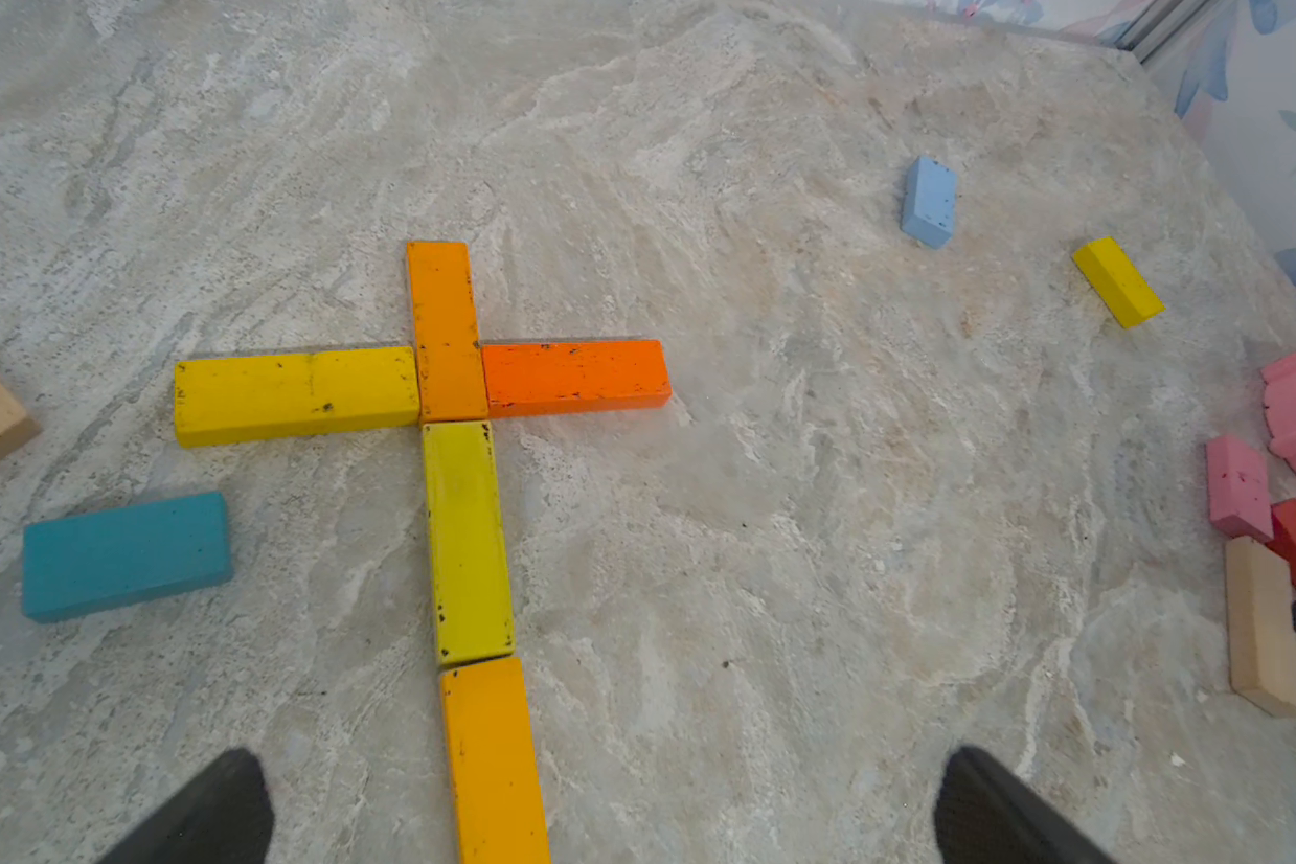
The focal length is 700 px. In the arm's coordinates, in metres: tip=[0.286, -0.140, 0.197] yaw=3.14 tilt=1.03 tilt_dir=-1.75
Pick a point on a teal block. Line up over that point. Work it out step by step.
Teal block: at (123, 553)
Going straight down, the gripper lands at: (462, 804)
Offset right in the image ≈ -0.121 m
Offset up in the image ≈ 0.069 m
Image right, in the arm's axes = (cos(yaw), sin(yaw)) = (cos(3.14), sin(3.14)) = (-1.000, 0.002)
Image up, in the arm's axes = (-sin(yaw), cos(yaw)) = (-0.002, -1.000)
Move = offset right × image right + offset up × image up = -0.121 × (-1.000, 0.002) + 0.069 × (-0.002, -1.000) = (0.121, -0.069) m
New position = tip + move = (0.286, -0.140) + (0.121, -0.069) = (0.407, -0.209) m
Length of the move = √(0.121² + (-0.069)²) = 0.139 m
Lined up before the move (within 0.02 m)? 0.139 ≥ 0.02, so no
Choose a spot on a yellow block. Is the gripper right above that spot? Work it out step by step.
Yellow block: at (295, 393)
Going straight down, the gripper lands at: (462, 804)
Offset right in the image ≈ -0.080 m
Offset up in the image ≈ 0.132 m
Image right, in the arm's axes = (cos(yaw), sin(yaw)) = (cos(3.14), sin(3.14)) = (-1.000, 0.002)
Image up, in the arm's axes = (-sin(yaw), cos(yaw)) = (-0.002, -1.000)
Move = offset right × image right + offset up × image up = -0.080 × (-1.000, 0.002) + 0.132 × (-0.002, -1.000) = (0.080, -0.132) m
New position = tip + move = (0.286, -0.140) + (0.080, -0.132) = (0.366, -0.272) m
Length of the move = √(0.080² + (-0.132)²) = 0.154 m
Lined up (within 0.02 m)? 0.154 ≥ 0.02, so no
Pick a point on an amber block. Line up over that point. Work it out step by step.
Amber block: at (500, 819)
Going straight down, the gripper lands at: (462, 804)
Offset right in the image ≈ 0.013 m
Offset up in the image ≈ -0.004 m
Image right, in the arm's axes = (cos(yaw), sin(yaw)) = (cos(3.14), sin(3.14)) = (-1.000, 0.002)
Image up, in the arm's axes = (-sin(yaw), cos(yaw)) = (-0.002, -1.000)
Move = offset right × image right + offset up × image up = 0.013 × (-1.000, 0.002) + (-0.004) × (-0.002, -1.000) = (-0.013, 0.004) m
New position = tip + move = (0.286, -0.140) + (-0.013, 0.004) = (0.273, -0.136) m
Length of the move = √((-0.013)² + 0.004²) = 0.014 m
Lined up before the move (within 0.02 m)? 0.014 < 0.02, so yes
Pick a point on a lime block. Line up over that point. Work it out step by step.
Lime block: at (467, 543)
Going straight down, the gripper lands at: (462, 804)
Offset right in the image ≈ -0.007 m
Offset up in the image ≈ 0.082 m
Image right, in the arm's axes = (cos(yaw), sin(yaw)) = (cos(3.14), sin(3.14)) = (-1.000, 0.002)
Image up, in the arm's axes = (-sin(yaw), cos(yaw)) = (-0.002, -1.000)
Move = offset right × image right + offset up × image up = -0.007 × (-1.000, 0.002) + 0.082 × (-0.002, -1.000) = (0.007, -0.082) m
New position = tip + move = (0.286, -0.140) + (0.007, -0.082) = (0.293, -0.222) m
Length of the move = √(0.007² + (-0.082)²) = 0.082 m
Lined up before the move (within 0.02 m)? 0.082 ≥ 0.02, so no
